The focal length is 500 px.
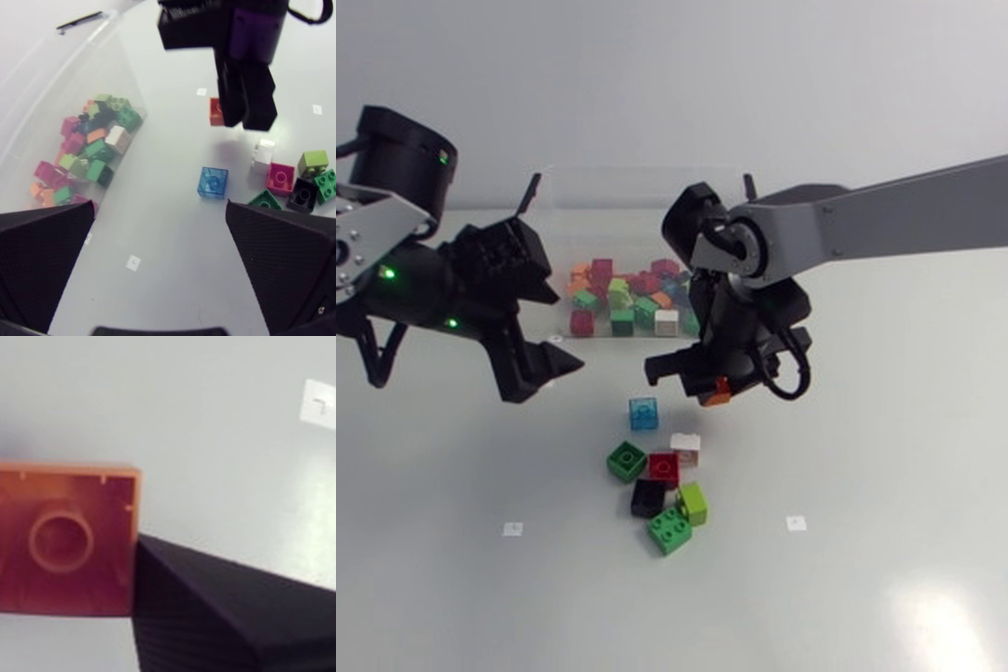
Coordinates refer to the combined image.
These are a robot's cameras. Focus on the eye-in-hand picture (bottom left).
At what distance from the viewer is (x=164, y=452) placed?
16.0cm

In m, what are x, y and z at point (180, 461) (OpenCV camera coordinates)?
(0.004, -0.014, 0.161)

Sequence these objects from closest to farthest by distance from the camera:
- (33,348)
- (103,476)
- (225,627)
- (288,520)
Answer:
(225,627), (103,476), (33,348), (288,520)

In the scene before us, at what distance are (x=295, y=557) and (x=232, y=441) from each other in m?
0.05

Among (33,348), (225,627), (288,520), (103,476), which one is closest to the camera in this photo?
(225,627)

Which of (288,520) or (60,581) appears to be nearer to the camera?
(60,581)

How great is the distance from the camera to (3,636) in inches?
6.08

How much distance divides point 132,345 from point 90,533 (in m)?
0.08

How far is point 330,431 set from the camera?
172 mm

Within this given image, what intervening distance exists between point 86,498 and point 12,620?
0.253ft

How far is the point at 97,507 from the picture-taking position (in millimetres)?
98

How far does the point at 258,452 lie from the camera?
0.17 metres

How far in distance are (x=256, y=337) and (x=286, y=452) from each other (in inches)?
1.61

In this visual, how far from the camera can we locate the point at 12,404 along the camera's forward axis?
14.8 cm

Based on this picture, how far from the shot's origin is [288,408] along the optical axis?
168mm

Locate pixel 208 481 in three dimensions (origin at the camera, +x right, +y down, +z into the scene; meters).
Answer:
(0.013, -0.007, 0.164)

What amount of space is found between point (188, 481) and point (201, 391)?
30 millimetres

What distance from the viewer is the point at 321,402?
0.560ft

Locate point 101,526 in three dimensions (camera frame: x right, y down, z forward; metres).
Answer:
(-0.013, 0.005, 0.098)

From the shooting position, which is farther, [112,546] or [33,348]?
[33,348]

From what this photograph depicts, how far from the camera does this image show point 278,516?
0.558 ft

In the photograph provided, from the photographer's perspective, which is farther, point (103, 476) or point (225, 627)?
point (103, 476)
